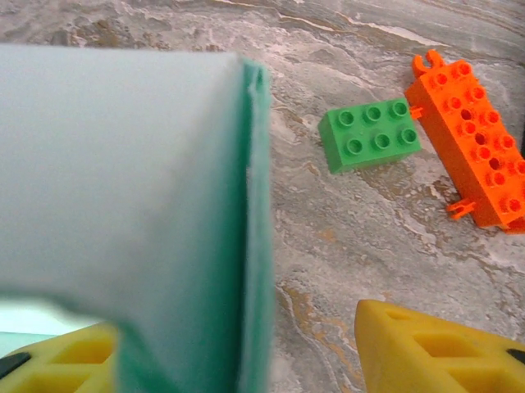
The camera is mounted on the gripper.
how far in front of the tool tip is the green brick near [373, 135], along the approach
Answer:
Around 10.2 cm
vertical gripper-frame offset to the green brick near [373, 135]?
Answer:
2.8 cm up
Would a 4.6 cm advance of the TCP along its approach vector fall short of the orange brick near [472, 139]?
Answer:
Yes
